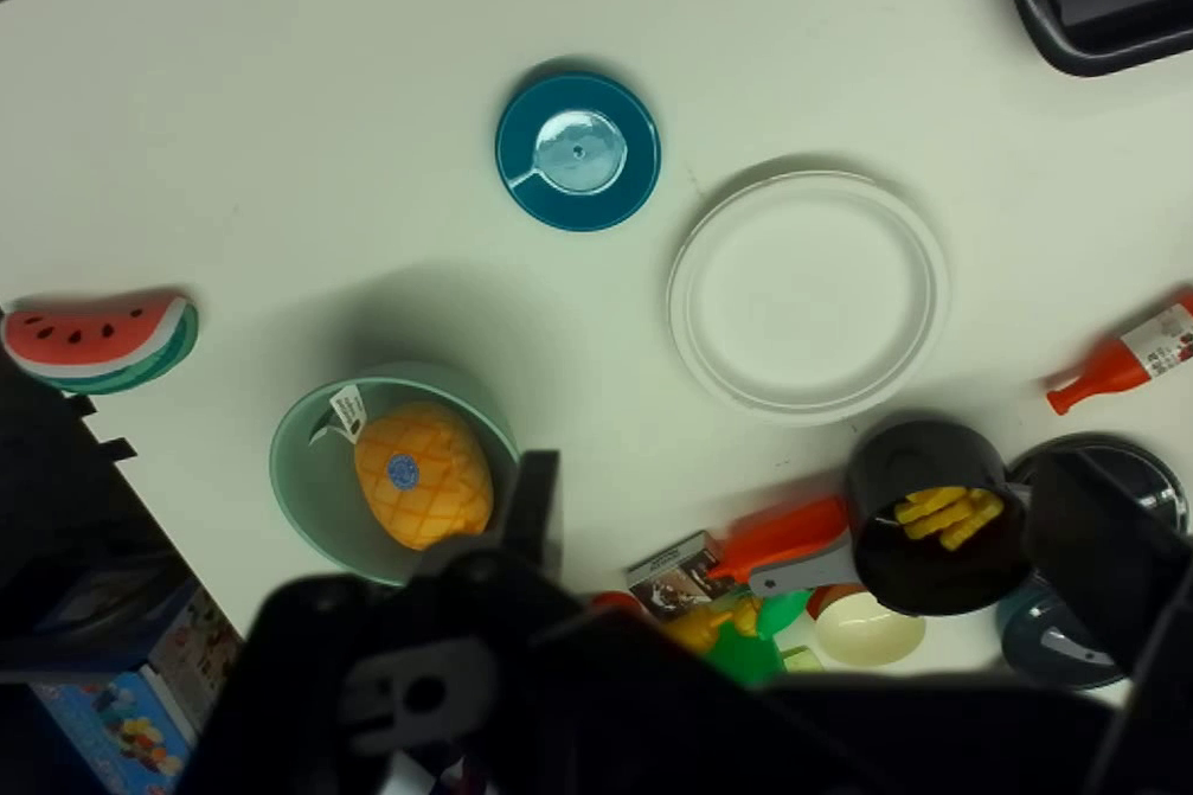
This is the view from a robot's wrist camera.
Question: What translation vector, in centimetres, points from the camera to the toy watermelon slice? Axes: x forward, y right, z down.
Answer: (56.8, -34.5, -1.5)

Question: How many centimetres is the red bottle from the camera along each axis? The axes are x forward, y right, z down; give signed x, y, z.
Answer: (52.4, 33.8, -2.6)

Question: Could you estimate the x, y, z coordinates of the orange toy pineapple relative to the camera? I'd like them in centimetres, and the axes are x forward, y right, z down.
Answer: (55.2, -12.8, 6.1)

